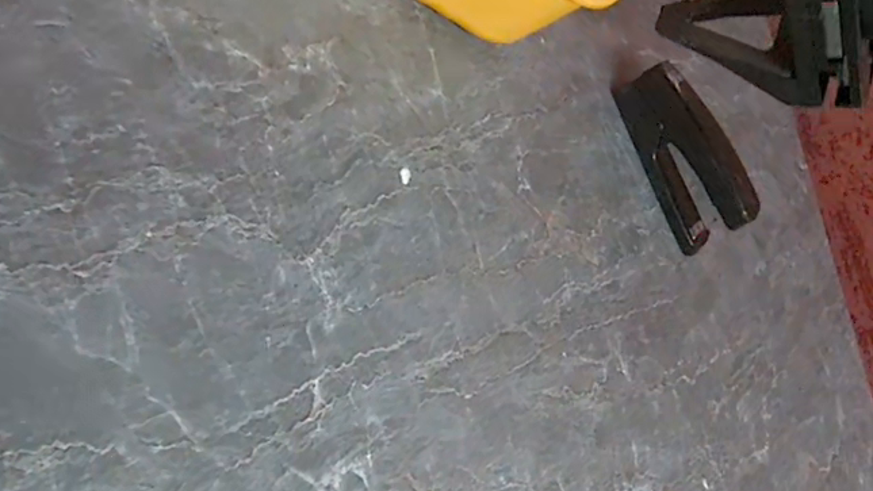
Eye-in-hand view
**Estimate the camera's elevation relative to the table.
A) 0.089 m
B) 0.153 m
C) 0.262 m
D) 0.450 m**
C)

